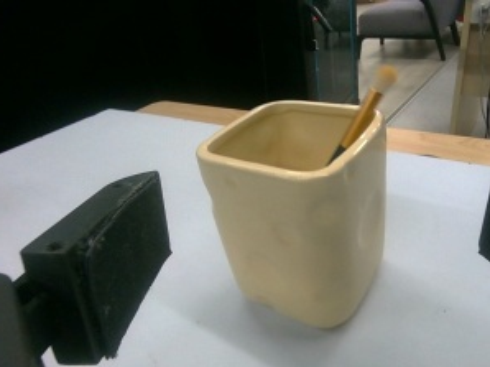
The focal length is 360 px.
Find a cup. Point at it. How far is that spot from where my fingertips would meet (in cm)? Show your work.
Where the fingertips would meet: pixel (326, 218), depth ≈ 11.2 cm
Cup: pixel (300, 204), depth ≈ 15.9 cm
Forward = object depth − fingertip depth = 15.9 − 11.2 = 4.7 cm
Right of the fingertips ≈ -0.8 cm
Down from the fingertips ≈ -0.3 cm
Distance = √(forward² + right² + down²) = √(4.7² + (-0.8)² + (-0.3)²) = 4.8 cm
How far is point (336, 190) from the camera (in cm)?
15.8
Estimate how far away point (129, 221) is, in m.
0.076
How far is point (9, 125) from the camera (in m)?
0.912
